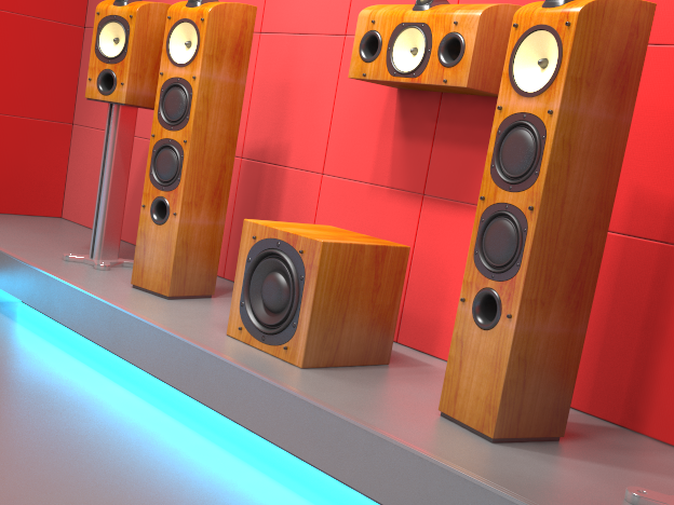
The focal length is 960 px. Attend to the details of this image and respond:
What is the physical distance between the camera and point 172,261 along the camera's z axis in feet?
10.7

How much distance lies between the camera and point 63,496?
2.10 metres

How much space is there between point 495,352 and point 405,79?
40.0 inches

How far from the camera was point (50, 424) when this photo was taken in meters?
2.55

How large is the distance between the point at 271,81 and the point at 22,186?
5.79 ft

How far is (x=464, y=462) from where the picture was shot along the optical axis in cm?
207

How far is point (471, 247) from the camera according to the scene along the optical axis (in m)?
2.35

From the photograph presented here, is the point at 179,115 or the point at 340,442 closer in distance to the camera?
the point at 340,442

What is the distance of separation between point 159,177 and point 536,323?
1568mm

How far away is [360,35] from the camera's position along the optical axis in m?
3.07

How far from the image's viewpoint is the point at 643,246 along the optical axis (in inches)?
102

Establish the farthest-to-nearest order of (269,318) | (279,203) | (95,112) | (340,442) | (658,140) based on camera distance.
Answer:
(95,112), (279,203), (269,318), (658,140), (340,442)

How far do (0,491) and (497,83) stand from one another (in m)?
1.76

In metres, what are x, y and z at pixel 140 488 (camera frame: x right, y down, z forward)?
(-0.47, 0.56, 2.24)

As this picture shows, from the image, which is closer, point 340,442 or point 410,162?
point 340,442

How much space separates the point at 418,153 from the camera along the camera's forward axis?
318 centimetres

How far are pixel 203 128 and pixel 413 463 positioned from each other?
1587mm

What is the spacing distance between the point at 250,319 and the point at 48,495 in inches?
34.9

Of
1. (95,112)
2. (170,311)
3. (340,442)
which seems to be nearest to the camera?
(340,442)

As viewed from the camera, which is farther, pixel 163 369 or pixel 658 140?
pixel 163 369

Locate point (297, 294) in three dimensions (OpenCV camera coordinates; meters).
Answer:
(-0.11, 0.12, 2.65)

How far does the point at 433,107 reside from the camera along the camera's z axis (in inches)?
124

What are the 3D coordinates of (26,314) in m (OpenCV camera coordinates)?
(-1.25, 0.25, 3.78)
